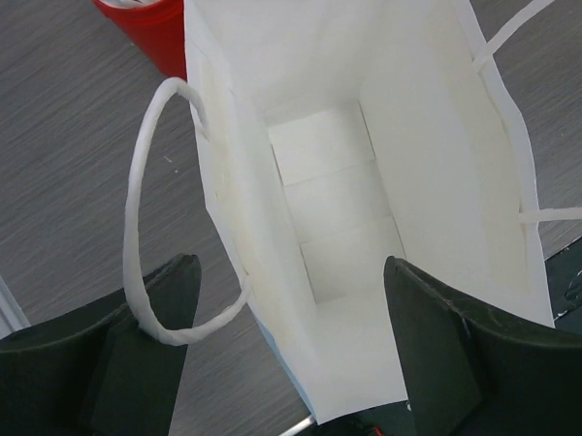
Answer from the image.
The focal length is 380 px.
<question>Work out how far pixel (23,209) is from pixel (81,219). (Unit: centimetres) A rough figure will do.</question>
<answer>7 centimetres.</answer>
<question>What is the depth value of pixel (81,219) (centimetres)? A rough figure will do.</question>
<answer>45 centimetres.</answer>
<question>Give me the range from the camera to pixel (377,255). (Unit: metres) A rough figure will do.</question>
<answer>0.43 metres.</answer>
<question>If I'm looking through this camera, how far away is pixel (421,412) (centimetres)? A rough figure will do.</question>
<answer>10 centimetres.</answer>
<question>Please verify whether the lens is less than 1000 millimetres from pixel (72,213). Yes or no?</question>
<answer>Yes.</answer>
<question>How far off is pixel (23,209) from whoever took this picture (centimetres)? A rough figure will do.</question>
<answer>45 centimetres.</answer>
